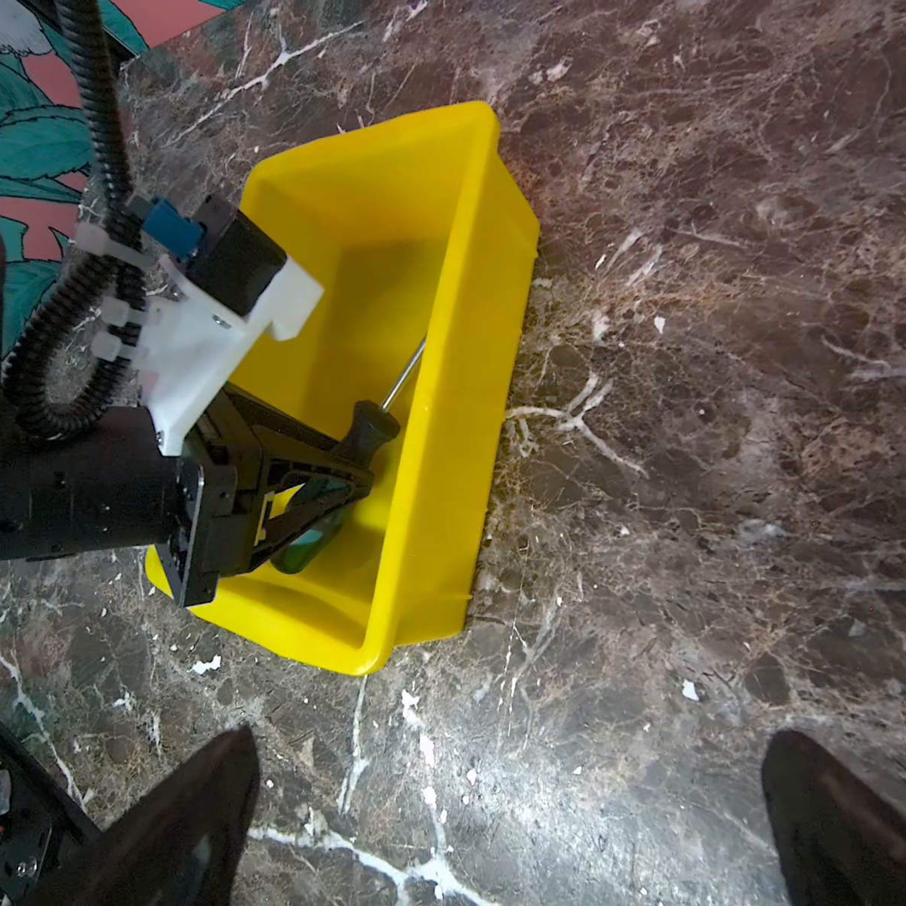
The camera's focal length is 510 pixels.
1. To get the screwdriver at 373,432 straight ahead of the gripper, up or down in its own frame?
Down.
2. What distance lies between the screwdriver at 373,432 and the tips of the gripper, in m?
Approx. 0.211 m.
